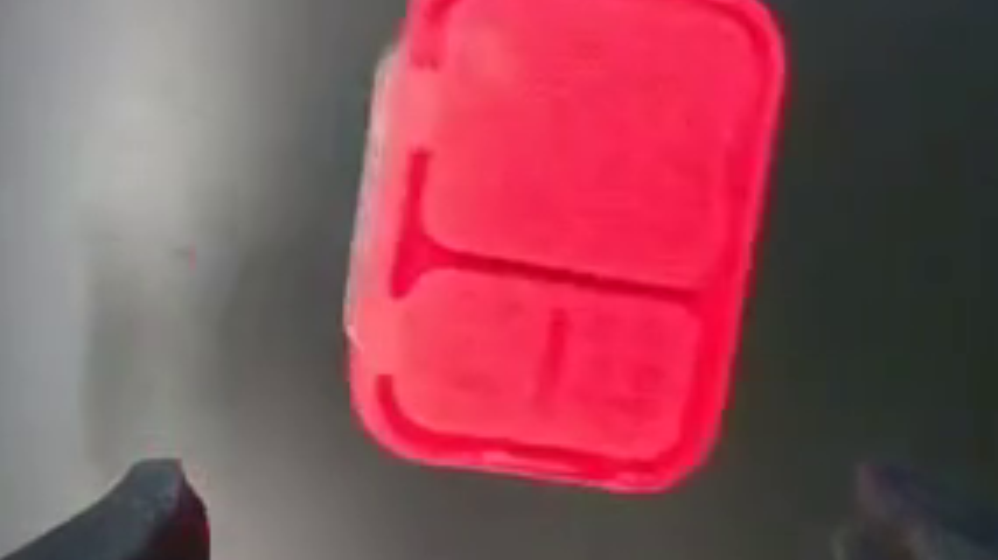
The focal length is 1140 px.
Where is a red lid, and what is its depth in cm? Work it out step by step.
Location: (569, 208)
Edge pixels: (363, 183), (753, 248)
Apparent span = √((753 − 363)² + (248 − 183)²) = 395 px
Physical span ≈ 4.8 cm
Depth = focal length × physical span / apparent span = 1140 × 4.8 / 395 = 13.9 cm
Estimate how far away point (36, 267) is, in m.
0.212
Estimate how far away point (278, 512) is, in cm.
22.2
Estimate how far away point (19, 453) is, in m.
0.216
